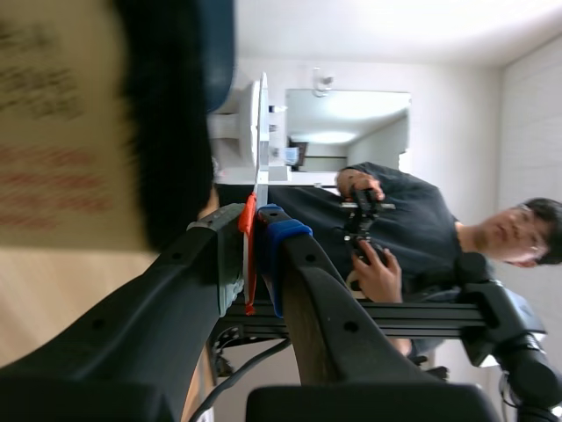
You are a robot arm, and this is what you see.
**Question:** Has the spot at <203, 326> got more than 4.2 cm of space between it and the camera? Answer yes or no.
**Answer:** Yes

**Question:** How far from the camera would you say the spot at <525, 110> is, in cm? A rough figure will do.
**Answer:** 234 cm

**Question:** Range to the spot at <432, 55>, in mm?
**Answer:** 2449 mm

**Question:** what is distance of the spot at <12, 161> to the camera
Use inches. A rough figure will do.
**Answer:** 5 in

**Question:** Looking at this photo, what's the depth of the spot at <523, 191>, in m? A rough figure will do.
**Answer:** 2.36 m

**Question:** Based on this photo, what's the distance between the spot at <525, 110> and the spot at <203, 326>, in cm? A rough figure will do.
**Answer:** 289 cm

